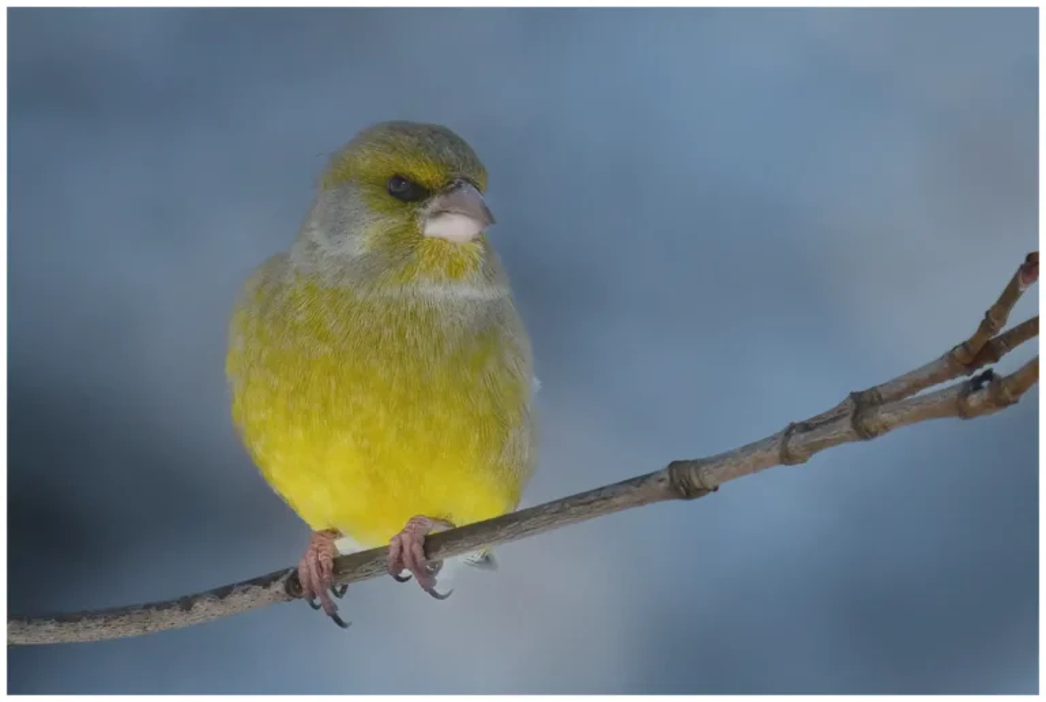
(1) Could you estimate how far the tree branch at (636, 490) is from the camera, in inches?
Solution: 13.8in
